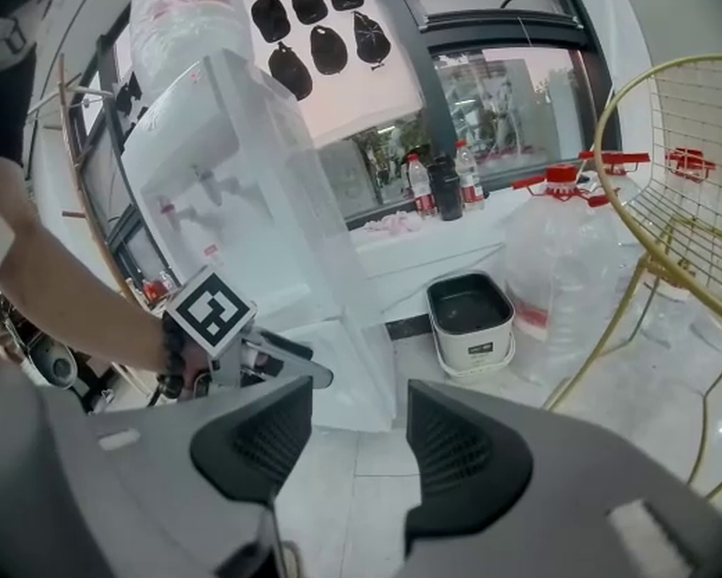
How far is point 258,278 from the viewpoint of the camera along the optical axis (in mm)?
357

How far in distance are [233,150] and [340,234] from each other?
290 mm

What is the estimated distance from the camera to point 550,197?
31.3 cm

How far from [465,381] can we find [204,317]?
25.46 inches

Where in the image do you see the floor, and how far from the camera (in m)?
(358,450), 0.503 m

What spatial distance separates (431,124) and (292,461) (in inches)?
36.98

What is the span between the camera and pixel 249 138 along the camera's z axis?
22.2cm

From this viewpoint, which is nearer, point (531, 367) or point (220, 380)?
point (220, 380)

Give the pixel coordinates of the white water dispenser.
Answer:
(239, 192)

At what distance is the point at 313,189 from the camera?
375 millimetres

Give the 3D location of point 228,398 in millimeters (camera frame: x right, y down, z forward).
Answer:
(-58, 48, 78)

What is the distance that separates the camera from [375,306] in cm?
65.0

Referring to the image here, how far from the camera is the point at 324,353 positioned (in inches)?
14.90

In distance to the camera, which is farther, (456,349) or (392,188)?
(392,188)

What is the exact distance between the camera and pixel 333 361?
38.5 cm

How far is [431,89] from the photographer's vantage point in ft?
1.851

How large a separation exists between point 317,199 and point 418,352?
23.15 inches

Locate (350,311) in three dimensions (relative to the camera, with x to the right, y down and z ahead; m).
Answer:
(-0.020, 0.044, 0.402)

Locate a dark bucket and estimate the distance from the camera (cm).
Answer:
[471, 320], 55.5 cm

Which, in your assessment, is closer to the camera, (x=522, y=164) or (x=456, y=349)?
(x=456, y=349)
